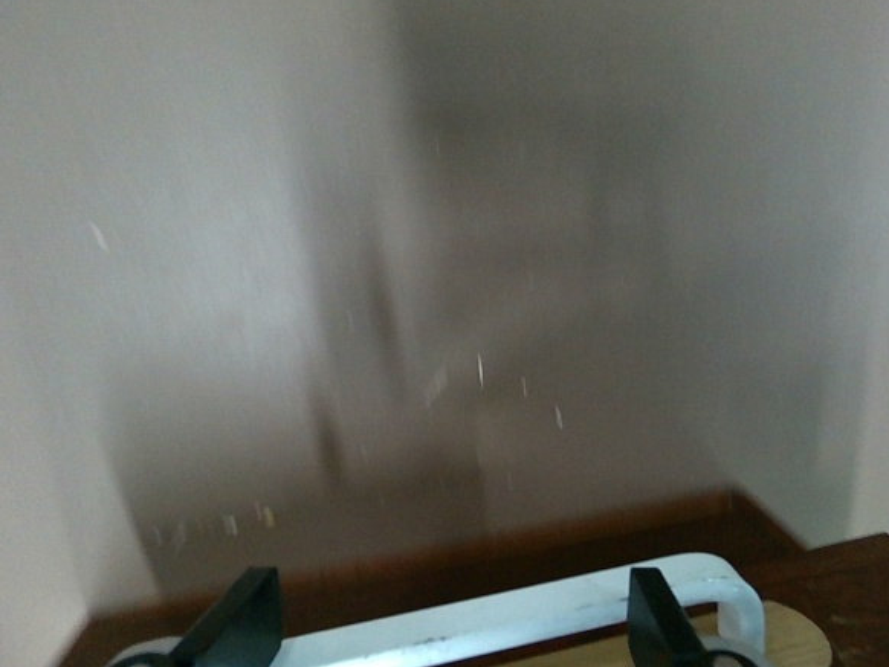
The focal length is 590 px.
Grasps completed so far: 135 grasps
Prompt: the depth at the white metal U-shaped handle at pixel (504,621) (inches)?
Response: 6.0 inches

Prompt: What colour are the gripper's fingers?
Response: The gripper's fingers are black.

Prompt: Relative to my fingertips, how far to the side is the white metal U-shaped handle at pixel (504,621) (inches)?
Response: right by 0.5 inches

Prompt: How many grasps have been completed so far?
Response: 135 grasps have been completed so far.

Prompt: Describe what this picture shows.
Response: A white bar with a rounded bend and two dark gripper fingers are seen in front of a dull, blurry reflective surface with brown wood along its lower edge.

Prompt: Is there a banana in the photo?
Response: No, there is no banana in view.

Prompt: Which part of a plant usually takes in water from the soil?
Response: The roots

